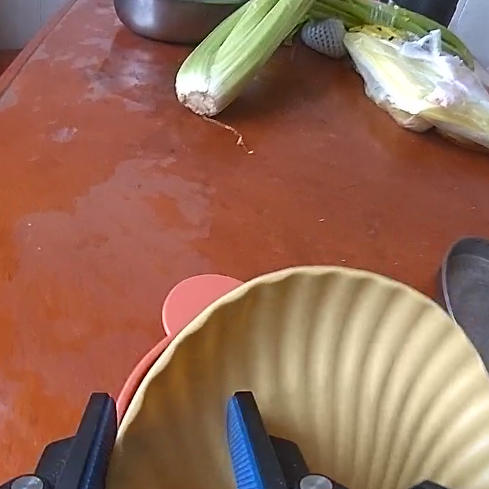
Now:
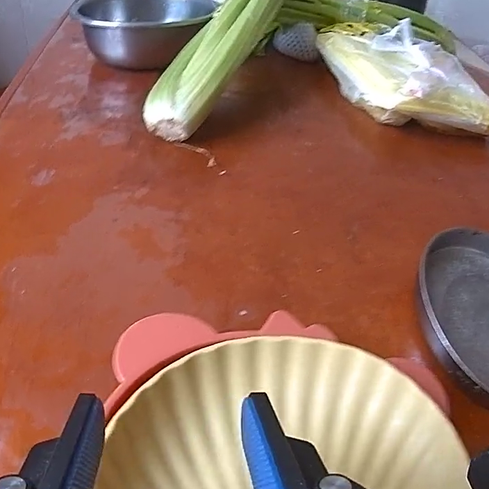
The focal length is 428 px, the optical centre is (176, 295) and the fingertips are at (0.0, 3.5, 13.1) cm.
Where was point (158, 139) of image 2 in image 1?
[186, 111]
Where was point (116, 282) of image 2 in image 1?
[138, 248]
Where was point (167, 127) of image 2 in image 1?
[199, 100]
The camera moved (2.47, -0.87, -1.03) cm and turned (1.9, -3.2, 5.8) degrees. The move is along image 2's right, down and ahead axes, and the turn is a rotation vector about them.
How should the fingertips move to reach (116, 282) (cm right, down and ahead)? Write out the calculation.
Match in image 1: (138, 248)
Lens distortion: small
Without the rotation = (138, 248) rotated by (-1.9, 3.2, -5.8) degrees = (158, 265)
Parallax in x = 158 − 116 = 42 px
Pixels from centre = 158 − 176 = -18 px
Depth = (focal length × move right − pixels from centre × move ahead) / parallax = (428 × 2.47 − (-18) × (-1.03)) / 42 = (1057.16 − 18.54) / 42 = 1038.62 / 42 = 24.7 cm
Right of the camera = (x − centre x) × depth / focal length = (116 − 176) × 24.7 / 428 = -3.5 cm
Down from the camera = (y − centre y) × depth / focal length = (282 − 295) × 24.7 / 428 = -0.8 cm
From the fingertips = (right, down, depth) − fingertips = (-3.5, -0.8, 24.7) − (0.0, 3.5, 13.1) = (-3.5, -4.3, 11.6) cm
Between the fingers? no
